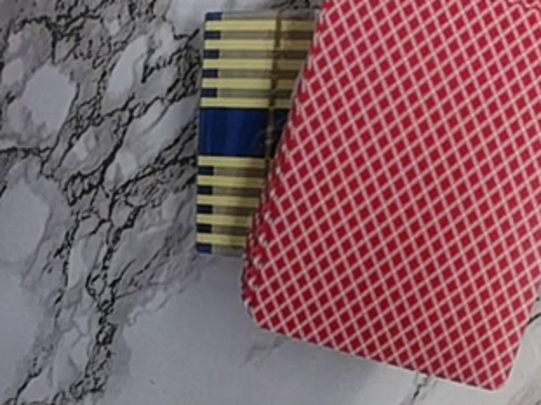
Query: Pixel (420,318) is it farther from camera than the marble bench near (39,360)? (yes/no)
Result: no
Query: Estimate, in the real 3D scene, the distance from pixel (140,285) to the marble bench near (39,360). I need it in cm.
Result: Best guess: 5.4 centimeters.
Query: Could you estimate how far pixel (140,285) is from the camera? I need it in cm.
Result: It's about 18.4 centimeters away.
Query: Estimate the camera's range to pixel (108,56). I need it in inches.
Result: I'd estimate 7.1 inches.
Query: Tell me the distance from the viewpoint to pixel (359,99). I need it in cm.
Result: That's 12.7 centimeters.
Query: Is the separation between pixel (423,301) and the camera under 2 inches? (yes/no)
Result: no
